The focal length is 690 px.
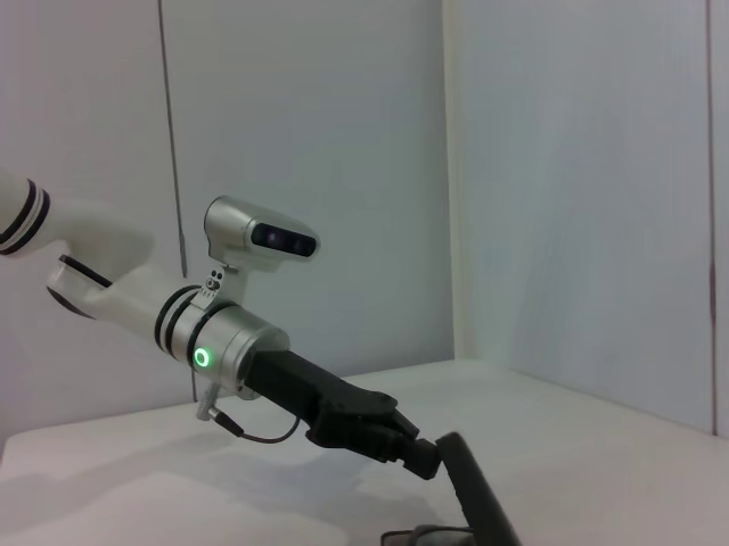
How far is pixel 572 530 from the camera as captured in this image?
474 millimetres

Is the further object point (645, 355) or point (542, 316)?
point (542, 316)

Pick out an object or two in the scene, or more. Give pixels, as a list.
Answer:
- lid [477, 490]

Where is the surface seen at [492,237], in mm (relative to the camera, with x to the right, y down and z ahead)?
(150, -48, 863)

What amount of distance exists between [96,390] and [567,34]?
2.051ft

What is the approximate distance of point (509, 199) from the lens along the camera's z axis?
0.825m

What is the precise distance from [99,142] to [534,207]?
477mm

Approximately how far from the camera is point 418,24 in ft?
2.856

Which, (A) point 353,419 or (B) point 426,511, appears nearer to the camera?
(A) point 353,419

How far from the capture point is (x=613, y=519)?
48.5 centimetres

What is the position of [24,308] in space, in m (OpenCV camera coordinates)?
(-0.358, 0.035, 0.716)

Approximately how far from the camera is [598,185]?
0.696 meters

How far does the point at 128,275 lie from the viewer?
19.10 inches

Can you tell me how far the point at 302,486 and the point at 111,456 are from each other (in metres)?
0.203

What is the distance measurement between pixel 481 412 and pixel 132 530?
362 mm

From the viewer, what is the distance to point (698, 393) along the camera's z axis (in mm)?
625

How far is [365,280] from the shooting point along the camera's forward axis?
2.904 feet

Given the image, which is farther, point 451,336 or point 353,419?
point 451,336
